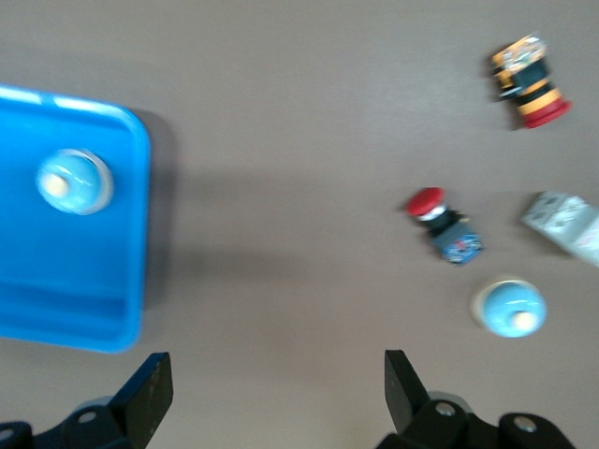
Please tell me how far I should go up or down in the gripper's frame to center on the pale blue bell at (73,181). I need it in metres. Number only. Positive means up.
0.081
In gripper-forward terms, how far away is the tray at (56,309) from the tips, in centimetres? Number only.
24.7
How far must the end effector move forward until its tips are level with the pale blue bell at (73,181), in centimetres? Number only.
19.0
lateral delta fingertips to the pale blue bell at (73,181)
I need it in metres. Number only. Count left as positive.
0.204
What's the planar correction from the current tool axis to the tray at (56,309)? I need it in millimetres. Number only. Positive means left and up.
[270, -65]
